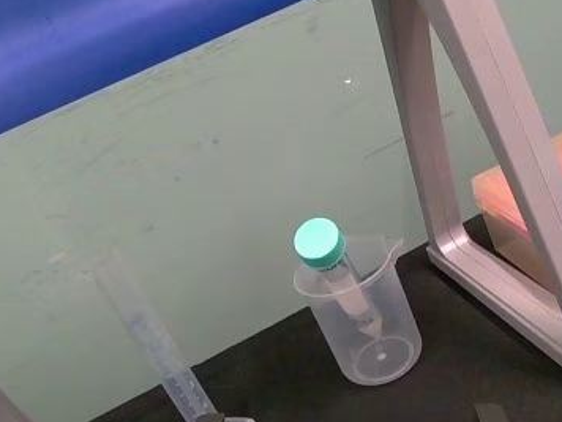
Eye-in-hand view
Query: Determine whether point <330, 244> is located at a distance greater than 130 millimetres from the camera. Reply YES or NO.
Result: YES.
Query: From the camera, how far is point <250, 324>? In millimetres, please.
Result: 778
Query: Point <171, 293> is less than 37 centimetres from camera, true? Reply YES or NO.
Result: NO.
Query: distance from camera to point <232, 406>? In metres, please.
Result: 0.390
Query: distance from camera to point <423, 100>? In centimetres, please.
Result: 34.6
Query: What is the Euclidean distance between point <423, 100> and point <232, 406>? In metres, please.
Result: 0.217
